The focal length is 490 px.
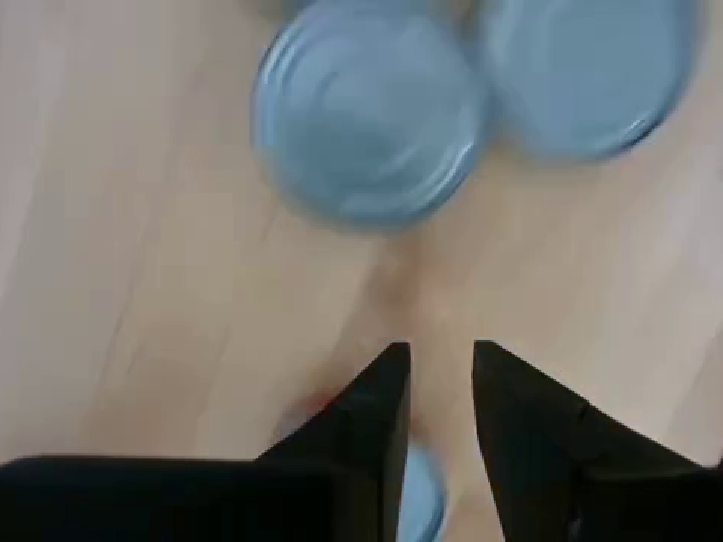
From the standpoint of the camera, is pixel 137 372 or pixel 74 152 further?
pixel 137 372

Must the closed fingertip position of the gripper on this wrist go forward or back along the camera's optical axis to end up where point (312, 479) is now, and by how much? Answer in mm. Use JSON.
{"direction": "back", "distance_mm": 74}

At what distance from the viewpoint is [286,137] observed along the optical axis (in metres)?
0.18

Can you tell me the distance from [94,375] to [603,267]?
25.1 centimetres

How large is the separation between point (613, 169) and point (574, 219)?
0.03 m

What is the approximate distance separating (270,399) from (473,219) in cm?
13.2

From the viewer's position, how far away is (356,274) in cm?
22.9

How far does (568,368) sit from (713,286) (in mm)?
89

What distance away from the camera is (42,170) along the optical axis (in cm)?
20.5

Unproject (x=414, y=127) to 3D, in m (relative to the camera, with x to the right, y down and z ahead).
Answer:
(0.021, -0.055, 0.185)

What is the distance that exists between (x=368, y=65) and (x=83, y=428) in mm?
209

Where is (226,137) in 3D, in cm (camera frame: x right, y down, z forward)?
(-5.7, -5.6, 20.9)

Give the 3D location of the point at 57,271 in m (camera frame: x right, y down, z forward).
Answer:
(-0.132, 0.000, 0.216)

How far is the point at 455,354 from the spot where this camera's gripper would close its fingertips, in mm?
142

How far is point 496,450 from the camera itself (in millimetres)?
83

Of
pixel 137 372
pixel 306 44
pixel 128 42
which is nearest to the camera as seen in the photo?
pixel 306 44

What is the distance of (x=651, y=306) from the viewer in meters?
0.25

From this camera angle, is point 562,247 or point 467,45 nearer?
point 467,45

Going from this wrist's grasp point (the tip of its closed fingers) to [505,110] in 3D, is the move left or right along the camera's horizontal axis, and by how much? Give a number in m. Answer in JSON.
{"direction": "right", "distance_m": 0.041}

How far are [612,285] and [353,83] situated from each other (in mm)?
165

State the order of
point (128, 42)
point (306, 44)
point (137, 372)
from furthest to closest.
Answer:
point (137, 372)
point (128, 42)
point (306, 44)

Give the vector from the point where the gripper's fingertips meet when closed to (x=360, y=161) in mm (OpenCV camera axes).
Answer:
(-15, -61, 77)

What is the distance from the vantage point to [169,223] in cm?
21.6

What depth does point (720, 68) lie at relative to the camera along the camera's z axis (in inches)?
8.72

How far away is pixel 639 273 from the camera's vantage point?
0.24 meters

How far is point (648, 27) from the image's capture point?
0.18 m
